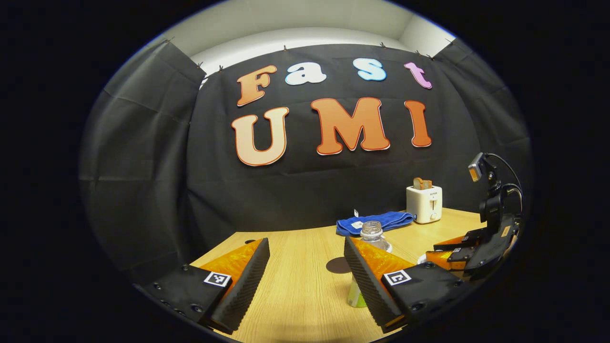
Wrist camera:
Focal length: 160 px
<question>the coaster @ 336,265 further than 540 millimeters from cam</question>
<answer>No.</answer>
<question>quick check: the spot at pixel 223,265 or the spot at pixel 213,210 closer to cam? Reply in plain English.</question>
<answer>Of the spot at pixel 223,265 and the spot at pixel 213,210, the shallower in depth is the spot at pixel 223,265.</answer>
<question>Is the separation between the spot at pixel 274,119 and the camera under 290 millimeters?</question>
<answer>No.</answer>
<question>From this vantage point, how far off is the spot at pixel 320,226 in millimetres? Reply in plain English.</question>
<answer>The photo places the spot at pixel 320,226 at a depth of 714 millimeters.</answer>
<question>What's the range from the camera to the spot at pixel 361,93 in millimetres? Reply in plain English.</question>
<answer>The range from the camera to the spot at pixel 361,93 is 659 millimeters.</answer>
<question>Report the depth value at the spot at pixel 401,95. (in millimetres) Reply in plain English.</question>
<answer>The spot at pixel 401,95 lies at roughly 629 millimeters from the camera.</answer>
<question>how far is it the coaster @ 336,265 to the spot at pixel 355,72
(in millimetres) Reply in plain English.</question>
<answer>The straight-line distance between the coaster @ 336,265 and the spot at pixel 355,72 is 1044 millimeters.</answer>
